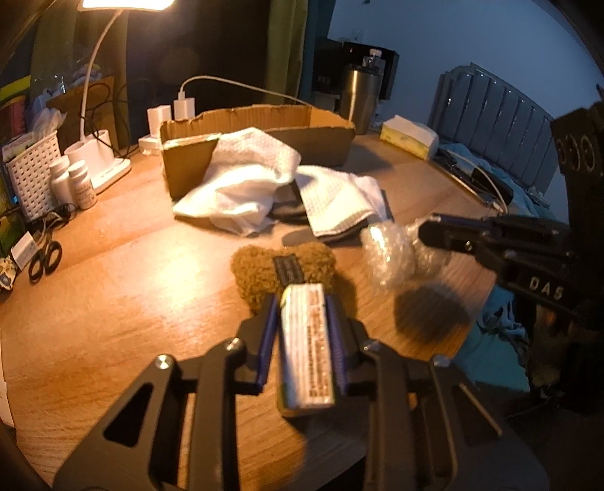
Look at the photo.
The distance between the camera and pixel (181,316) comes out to 14.3cm.
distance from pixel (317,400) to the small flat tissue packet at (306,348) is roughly 2.5cm
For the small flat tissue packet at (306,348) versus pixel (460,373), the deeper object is the small flat tissue packet at (306,348).
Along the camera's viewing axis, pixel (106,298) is 13.6cm out.
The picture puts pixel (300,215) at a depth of 22.6cm.
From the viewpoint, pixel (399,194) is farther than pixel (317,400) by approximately 22.3cm.
